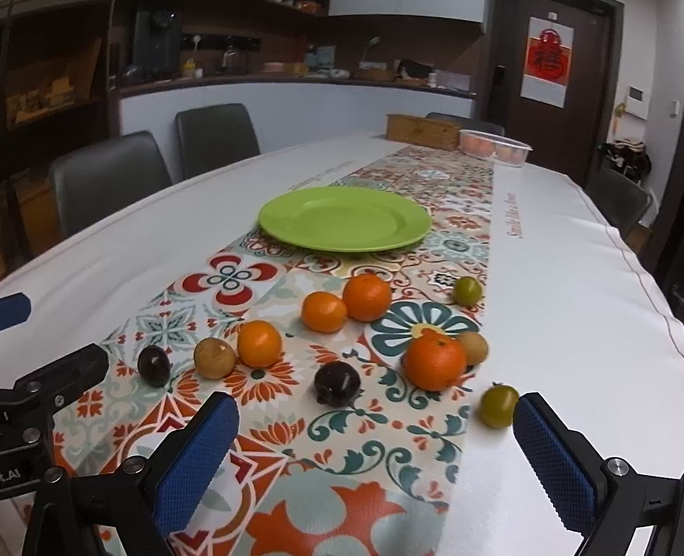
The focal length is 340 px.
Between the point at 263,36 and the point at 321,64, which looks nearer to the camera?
the point at 263,36

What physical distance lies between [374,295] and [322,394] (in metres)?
0.090

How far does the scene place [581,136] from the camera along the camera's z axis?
1815 mm

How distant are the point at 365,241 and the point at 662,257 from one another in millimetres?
1999

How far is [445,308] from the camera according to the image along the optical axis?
289 mm

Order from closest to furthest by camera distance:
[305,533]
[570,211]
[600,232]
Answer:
[305,533], [600,232], [570,211]

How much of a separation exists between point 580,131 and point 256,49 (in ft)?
7.528

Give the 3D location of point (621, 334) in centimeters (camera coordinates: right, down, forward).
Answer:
(29.1, 5.6, 25.7)

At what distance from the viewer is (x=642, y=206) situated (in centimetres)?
47.6

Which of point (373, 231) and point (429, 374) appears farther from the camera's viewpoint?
point (373, 231)

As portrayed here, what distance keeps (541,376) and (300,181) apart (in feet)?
1.724

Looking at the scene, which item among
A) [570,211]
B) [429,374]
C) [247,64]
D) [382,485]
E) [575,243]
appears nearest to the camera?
[382,485]

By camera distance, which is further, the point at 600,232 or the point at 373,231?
the point at 600,232

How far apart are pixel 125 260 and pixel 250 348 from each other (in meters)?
0.263

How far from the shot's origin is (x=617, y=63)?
1307 millimetres

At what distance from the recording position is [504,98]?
197.4 cm

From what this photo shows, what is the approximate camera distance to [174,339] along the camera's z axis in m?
0.244

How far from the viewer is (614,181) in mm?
652

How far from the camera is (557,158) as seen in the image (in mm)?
1984

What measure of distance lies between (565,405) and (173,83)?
1.352 metres

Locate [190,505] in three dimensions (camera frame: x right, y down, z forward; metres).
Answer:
(-0.043, 0.060, 0.068)

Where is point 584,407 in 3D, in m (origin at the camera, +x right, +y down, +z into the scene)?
(0.178, 0.096, 0.187)

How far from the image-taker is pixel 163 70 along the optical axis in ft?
3.832
